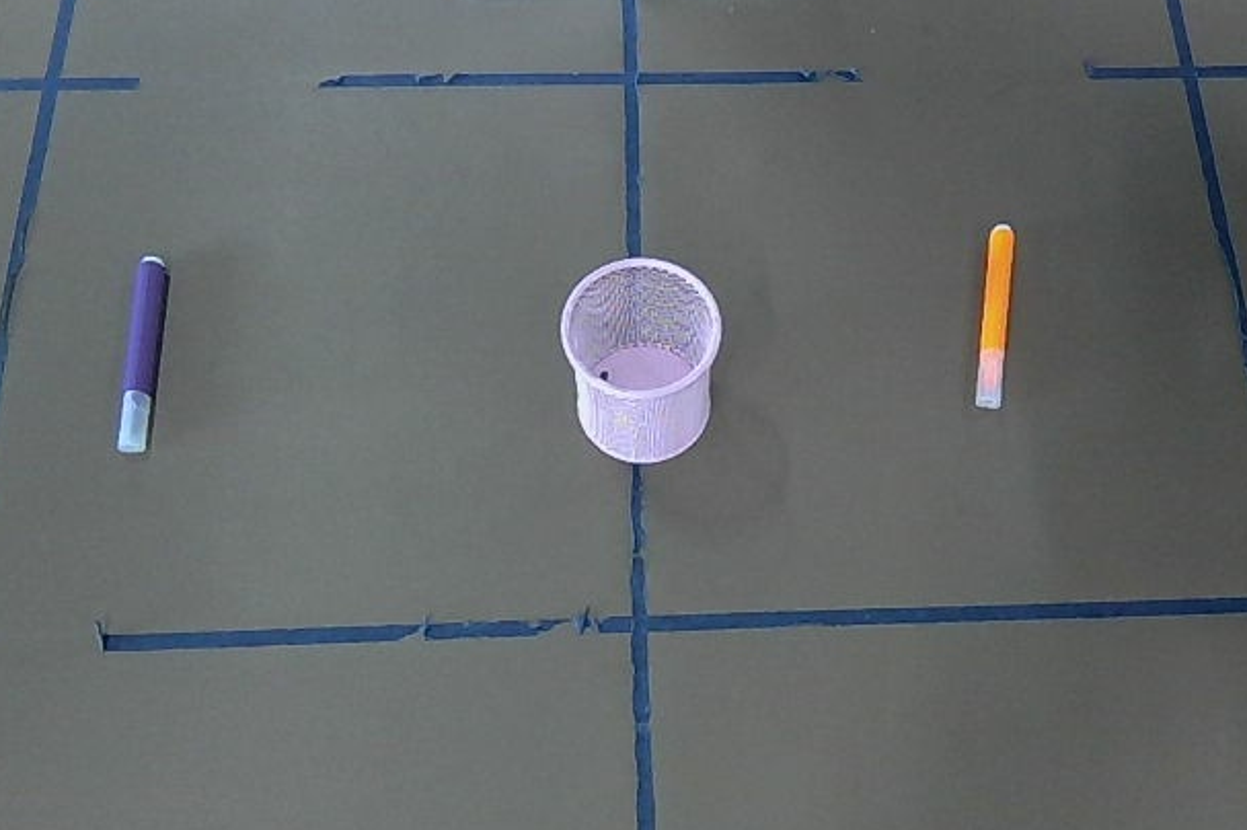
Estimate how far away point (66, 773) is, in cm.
78.5
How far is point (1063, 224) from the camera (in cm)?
96.7
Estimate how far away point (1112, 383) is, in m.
0.915
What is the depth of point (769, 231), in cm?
95.3
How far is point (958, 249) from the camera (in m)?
0.955
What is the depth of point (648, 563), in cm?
84.8
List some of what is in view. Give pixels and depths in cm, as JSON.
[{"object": "orange highlighter pen", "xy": [997, 317], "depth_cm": 92.1}, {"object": "purple highlighter pen", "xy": [150, 294], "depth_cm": 90.0}]
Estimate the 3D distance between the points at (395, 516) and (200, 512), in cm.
11.7
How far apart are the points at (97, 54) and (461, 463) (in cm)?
40.5
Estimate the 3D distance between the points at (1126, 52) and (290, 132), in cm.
59.3
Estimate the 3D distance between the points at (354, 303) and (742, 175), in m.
0.272
